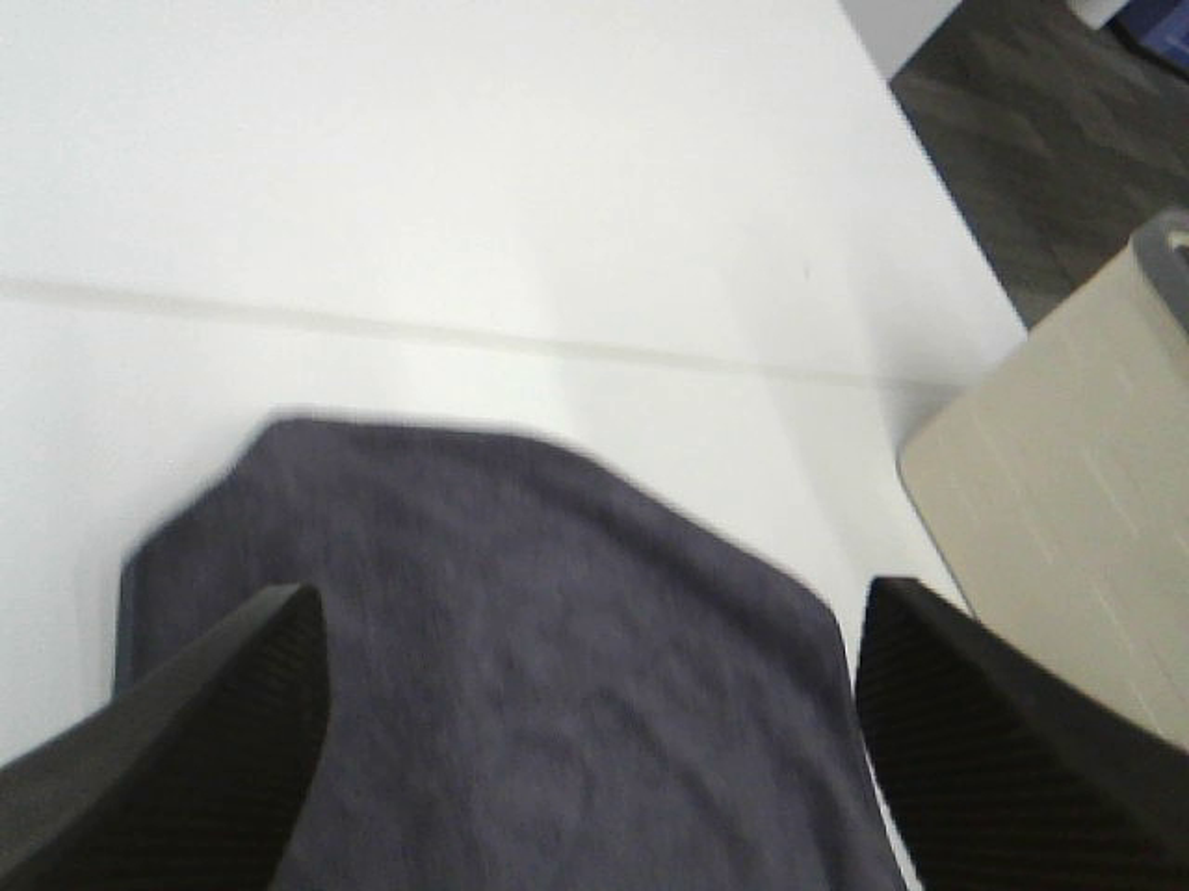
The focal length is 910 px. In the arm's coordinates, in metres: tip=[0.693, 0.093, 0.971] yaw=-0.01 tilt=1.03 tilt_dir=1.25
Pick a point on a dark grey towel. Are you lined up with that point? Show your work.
Dark grey towel: pixel (587, 697)
Going straight down, the gripper lands at: (220, 870)
Offset right in the image ~ 0.137 m
Offset up in the image ~ 0.076 m
Image right, in the arm's axes = (cos(yaw), sin(yaw)) = (cos(-0.01), sin(-0.01)) = (1.000, -0.010)
Image up, in the arm's axes = (-sin(yaw), cos(yaw)) = (0.010, 1.000)
Move = offset right * image right + offset up * image up = 0.137 * (1.000, -0.010) + 0.076 * (0.010, 1.000) = (0.138, 0.075) m
Target = tip + move = (0.693, 0.093) + (0.138, 0.075) = (0.831, 0.168) m
Length of the move = sqrt(0.138**2 + 0.075**2) = 0.157 m
Lined up (within 0.02 m)? 0.157 >= 0.02, so no
